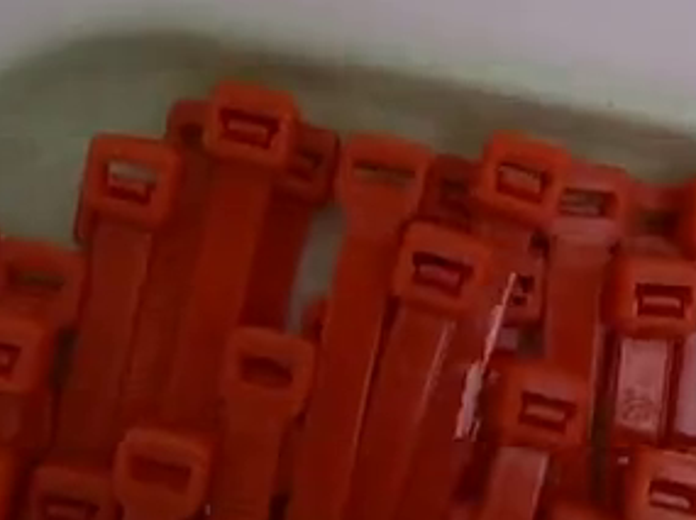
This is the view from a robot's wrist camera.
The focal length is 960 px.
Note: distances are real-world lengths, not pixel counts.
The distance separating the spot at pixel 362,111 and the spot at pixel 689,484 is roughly 52 mm.
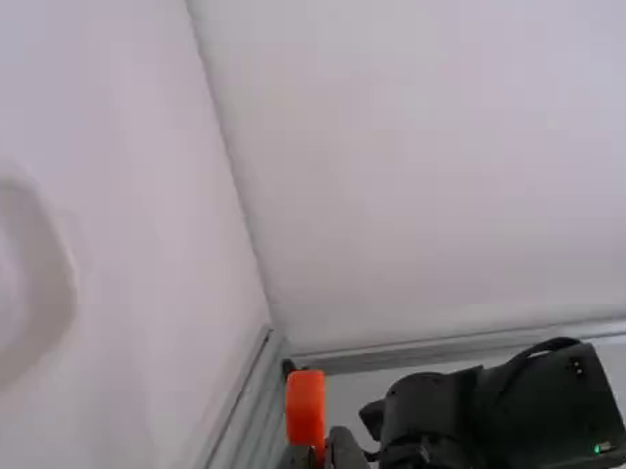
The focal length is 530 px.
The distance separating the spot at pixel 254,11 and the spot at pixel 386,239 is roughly 430 mm.
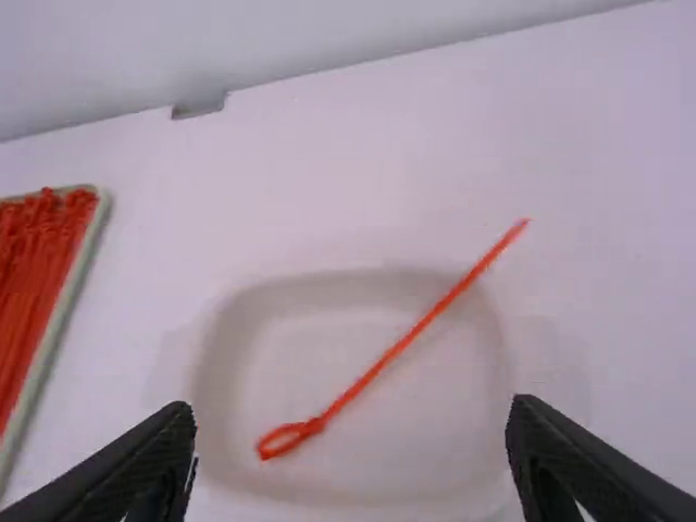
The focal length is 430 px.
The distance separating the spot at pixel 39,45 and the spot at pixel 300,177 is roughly 332 mm.
